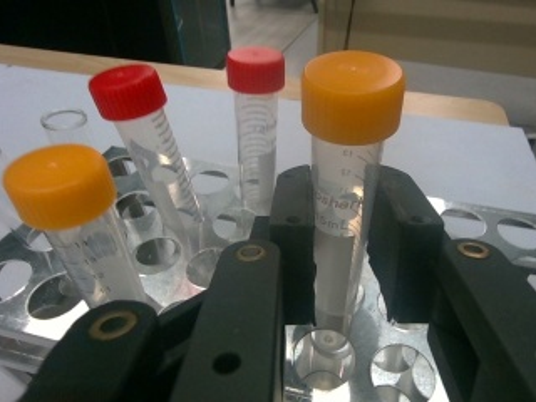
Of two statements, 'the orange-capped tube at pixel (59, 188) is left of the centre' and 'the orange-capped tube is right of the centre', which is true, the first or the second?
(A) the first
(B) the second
A
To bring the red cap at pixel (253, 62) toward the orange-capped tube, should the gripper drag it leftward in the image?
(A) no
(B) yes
B
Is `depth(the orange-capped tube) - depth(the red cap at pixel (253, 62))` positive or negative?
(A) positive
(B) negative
B
